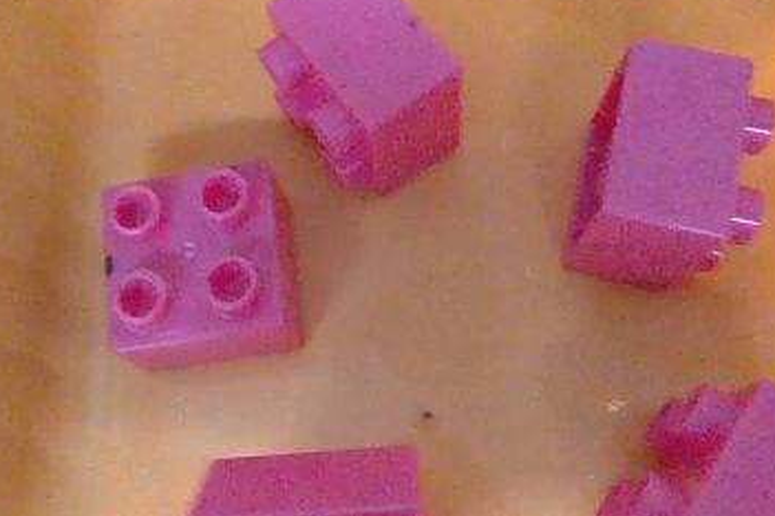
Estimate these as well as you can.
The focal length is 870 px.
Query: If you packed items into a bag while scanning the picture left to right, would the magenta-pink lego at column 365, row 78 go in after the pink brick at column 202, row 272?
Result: yes
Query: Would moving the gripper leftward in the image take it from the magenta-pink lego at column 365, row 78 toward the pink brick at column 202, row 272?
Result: yes
